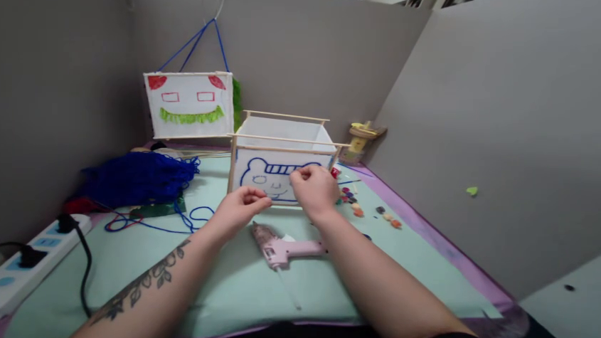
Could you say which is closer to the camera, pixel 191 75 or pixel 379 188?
pixel 191 75

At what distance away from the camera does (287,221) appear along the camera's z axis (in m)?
0.490

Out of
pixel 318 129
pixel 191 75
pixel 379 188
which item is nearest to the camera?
pixel 191 75

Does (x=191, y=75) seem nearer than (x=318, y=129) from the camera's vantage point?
Yes

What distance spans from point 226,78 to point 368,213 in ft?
1.765

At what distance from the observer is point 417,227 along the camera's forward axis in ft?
1.955

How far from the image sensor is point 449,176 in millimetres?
623

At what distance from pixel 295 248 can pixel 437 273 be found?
267 millimetres

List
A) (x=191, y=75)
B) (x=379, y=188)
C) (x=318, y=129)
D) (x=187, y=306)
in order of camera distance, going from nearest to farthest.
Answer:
1. (x=187, y=306)
2. (x=191, y=75)
3. (x=318, y=129)
4. (x=379, y=188)

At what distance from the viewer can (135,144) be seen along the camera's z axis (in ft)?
1.881

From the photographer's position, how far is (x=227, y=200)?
36.6 centimetres

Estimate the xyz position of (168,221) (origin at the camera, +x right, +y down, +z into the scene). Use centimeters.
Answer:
(-25.4, 13.6, 40.9)

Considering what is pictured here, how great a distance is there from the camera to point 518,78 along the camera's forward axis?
0.528 m

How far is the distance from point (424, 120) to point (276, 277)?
1.976 feet

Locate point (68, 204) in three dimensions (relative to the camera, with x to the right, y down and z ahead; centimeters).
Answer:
(-42.1, 9.1, 34.7)

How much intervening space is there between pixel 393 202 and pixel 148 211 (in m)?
0.608

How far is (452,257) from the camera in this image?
21.11 inches

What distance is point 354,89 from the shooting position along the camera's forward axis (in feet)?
3.883

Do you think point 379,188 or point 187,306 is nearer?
point 187,306

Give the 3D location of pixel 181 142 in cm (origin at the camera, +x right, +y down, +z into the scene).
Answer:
(-39.9, -11.6, 68.4)

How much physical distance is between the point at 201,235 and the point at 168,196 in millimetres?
196

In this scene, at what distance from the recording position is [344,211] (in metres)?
0.583

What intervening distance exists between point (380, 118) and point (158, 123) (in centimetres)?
67.9
